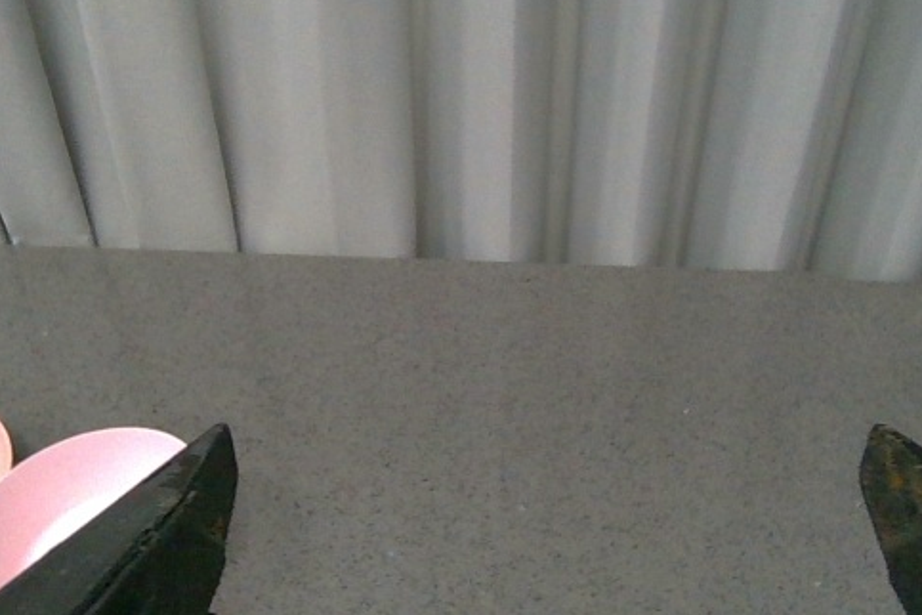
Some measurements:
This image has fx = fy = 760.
To line up with the plate @ (60, 487), the gripper must shift left.
In the tool frame, the plate @ (60, 487)'s up/down displacement from the approach line is 264 millimeters down.
The forward offset of the plate @ (60, 487) from the gripper's fingertips along the gripper's axis is 246 millimeters.
